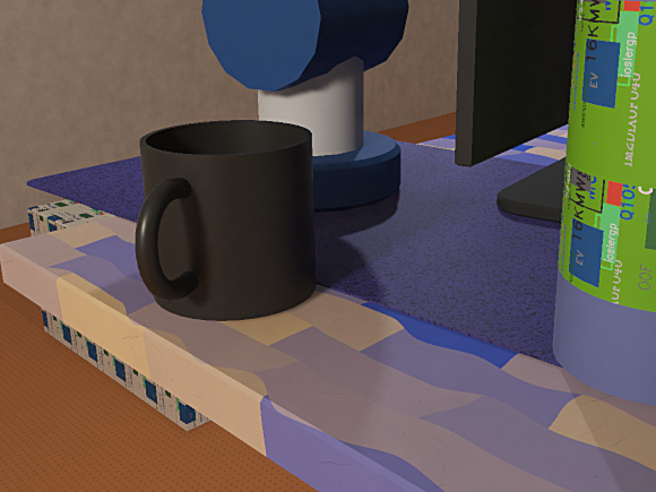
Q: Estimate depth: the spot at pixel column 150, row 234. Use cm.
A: Around 36.1 cm
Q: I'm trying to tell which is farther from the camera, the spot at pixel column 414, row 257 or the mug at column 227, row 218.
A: The spot at pixel column 414, row 257
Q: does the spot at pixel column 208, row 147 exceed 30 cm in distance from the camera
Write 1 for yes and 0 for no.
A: 1
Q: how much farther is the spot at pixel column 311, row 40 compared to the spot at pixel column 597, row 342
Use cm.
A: Around 19.7 cm
